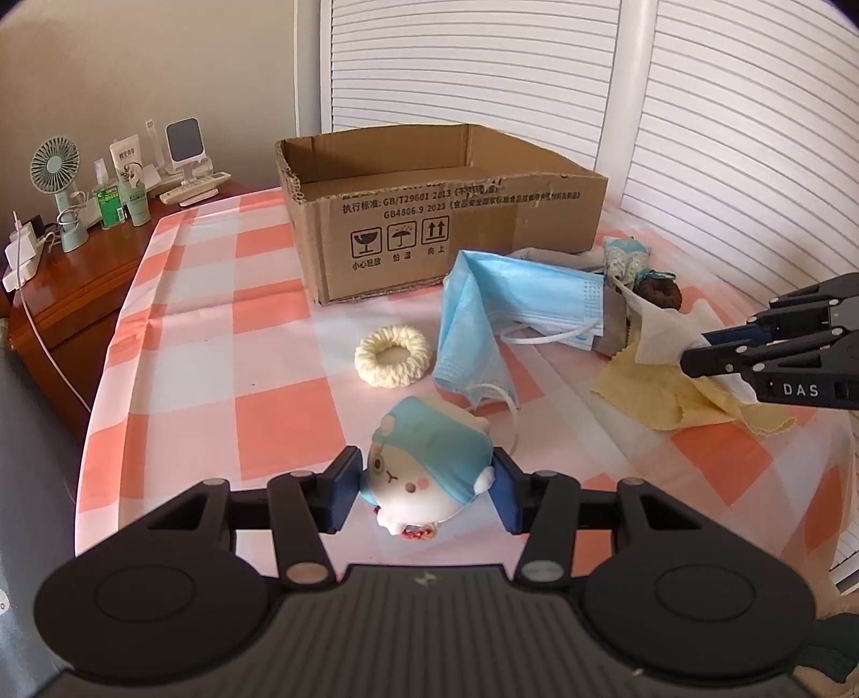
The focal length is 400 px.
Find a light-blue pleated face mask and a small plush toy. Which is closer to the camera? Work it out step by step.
Light-blue pleated face mask: pixel (493, 294), depth ≈ 23.0 cm
Small plush toy: pixel (430, 451), depth ≈ 12.1 cm
Compare the depths: 12.1 < 23.0
Closer to the camera: small plush toy
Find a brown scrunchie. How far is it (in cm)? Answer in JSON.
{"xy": [660, 291], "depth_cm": 28.2}
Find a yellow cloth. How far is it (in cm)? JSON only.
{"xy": [657, 396], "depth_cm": 20.8}
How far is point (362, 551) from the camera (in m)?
0.147
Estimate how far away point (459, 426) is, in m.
0.126
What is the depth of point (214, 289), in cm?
27.6
